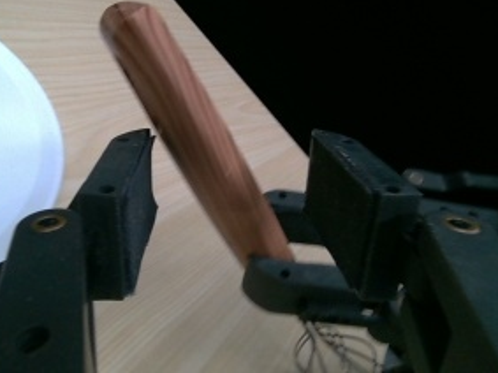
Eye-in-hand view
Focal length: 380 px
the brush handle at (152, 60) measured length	8.9 cm
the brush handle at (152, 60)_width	1.8 cm
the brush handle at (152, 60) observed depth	10.0 cm
